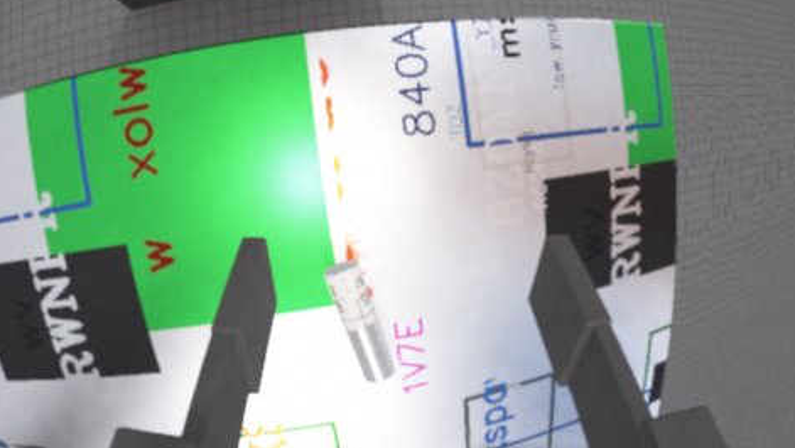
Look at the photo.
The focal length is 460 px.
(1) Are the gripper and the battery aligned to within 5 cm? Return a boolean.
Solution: false
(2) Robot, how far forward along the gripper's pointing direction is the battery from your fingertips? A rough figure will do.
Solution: 6 cm
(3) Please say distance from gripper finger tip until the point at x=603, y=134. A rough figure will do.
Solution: 19 cm
